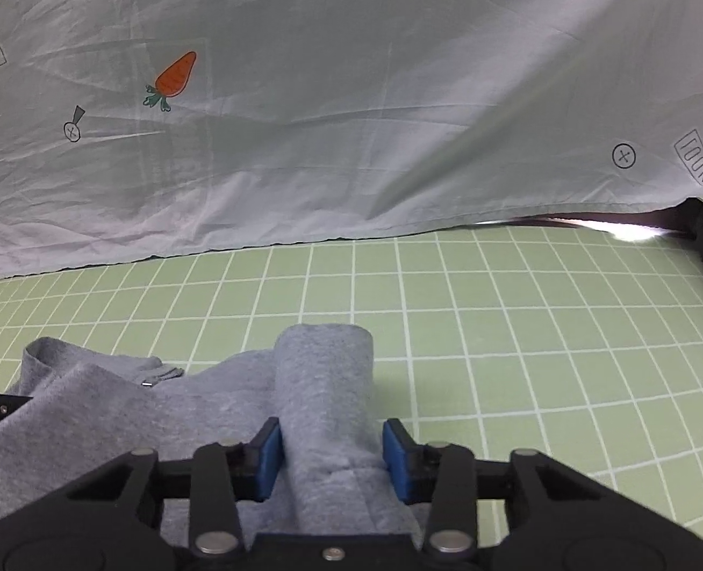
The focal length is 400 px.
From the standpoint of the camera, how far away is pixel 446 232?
1.234ft

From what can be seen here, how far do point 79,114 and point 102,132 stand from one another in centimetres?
3.8

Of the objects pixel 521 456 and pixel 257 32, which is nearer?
pixel 521 456

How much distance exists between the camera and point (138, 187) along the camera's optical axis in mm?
384

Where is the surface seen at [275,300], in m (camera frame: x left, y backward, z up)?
(0.060, -0.314, -0.011)

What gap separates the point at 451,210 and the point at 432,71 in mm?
132

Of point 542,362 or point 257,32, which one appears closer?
point 542,362

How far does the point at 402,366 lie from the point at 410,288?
80mm

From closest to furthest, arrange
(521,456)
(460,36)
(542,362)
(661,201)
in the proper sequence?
(521,456) → (542,362) → (460,36) → (661,201)

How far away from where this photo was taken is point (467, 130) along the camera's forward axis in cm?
32.8

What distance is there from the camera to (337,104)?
1.088 ft

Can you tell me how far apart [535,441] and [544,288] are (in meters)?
0.146

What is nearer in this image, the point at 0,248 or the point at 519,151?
the point at 519,151

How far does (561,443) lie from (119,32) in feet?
1.554

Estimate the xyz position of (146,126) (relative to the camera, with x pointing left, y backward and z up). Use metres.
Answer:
(0.200, -0.342, 0.164)

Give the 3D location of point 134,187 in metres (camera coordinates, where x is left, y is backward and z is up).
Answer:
(0.234, -0.384, 0.112)

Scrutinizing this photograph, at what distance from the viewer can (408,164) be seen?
354 mm

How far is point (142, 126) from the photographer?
0.341 meters

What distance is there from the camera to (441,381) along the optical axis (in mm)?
241

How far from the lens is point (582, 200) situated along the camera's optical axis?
0.359m

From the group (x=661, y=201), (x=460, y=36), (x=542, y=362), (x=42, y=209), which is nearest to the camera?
(x=542, y=362)

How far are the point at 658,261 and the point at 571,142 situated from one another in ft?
0.509

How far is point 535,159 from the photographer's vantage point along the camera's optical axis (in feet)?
1.123
